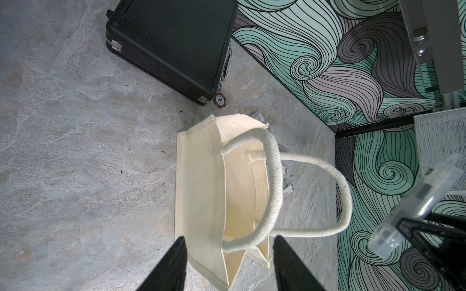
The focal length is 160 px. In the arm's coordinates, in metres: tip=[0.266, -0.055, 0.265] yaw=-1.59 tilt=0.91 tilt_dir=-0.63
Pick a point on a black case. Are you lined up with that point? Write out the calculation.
Black case: pixel (171, 38)
Where the gripper would land, going straight down: (147, 206)
Offset right in the image: about 0.003 m
Offset up in the image: about 0.302 m
Image right, in the arm's axes = (cos(yaw), sin(yaw)) = (cos(-1.59), sin(-1.59)) = (-0.019, -1.000)
Image up, in the arm's axes = (-sin(yaw), cos(yaw)) = (1.000, -0.019)
Move = offset right * image right + offset up * image up = 0.003 * (-0.019, -1.000) + 0.302 * (1.000, -0.019) = (0.302, -0.009) m
New position = tip + move = (0.266, -0.055) + (0.302, -0.009) = (0.568, -0.064) m
Length of the move = sqrt(0.302^2 + (-0.009)^2) = 0.302 m
Lined up (within 0.02 m)? 0.302 >= 0.02, so no
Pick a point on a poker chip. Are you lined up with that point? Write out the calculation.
Poker chip: pixel (220, 100)
Where the gripper would land, going straight down: (147, 206)
Offset right in the image: about 0.155 m
Offset up in the image: about 0.249 m
Image right, in the arm's axes = (cos(yaw), sin(yaw)) = (cos(-1.59), sin(-1.59)) = (-0.019, -1.000)
Image up, in the arm's axes = (-sin(yaw), cos(yaw)) = (1.000, -0.019)
Move = offset right * image right + offset up * image up = 0.155 * (-0.019, -1.000) + 0.249 * (1.000, -0.019) = (0.246, -0.160) m
New position = tip + move = (0.266, -0.055) + (0.246, -0.160) = (0.512, -0.215) m
Length of the move = sqrt(0.246^2 + (-0.160)^2) = 0.293 m
Lined up (within 0.02 m)? 0.293 >= 0.02, so no
